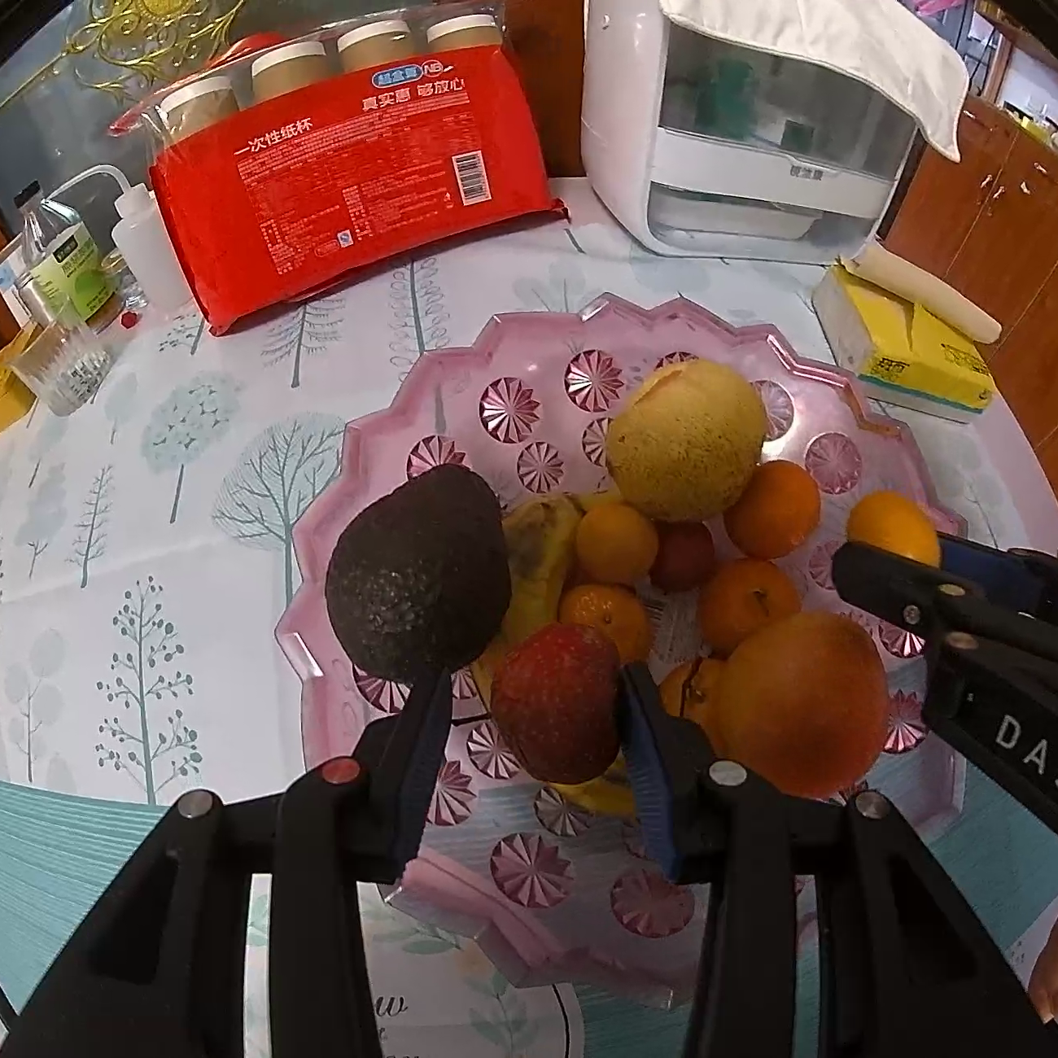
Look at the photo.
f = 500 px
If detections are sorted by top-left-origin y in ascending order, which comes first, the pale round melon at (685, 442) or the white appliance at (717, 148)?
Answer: the white appliance
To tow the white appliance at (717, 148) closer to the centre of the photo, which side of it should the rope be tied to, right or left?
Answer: left
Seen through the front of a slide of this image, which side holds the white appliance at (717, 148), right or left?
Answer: right
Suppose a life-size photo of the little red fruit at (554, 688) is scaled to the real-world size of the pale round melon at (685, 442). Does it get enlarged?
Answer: yes
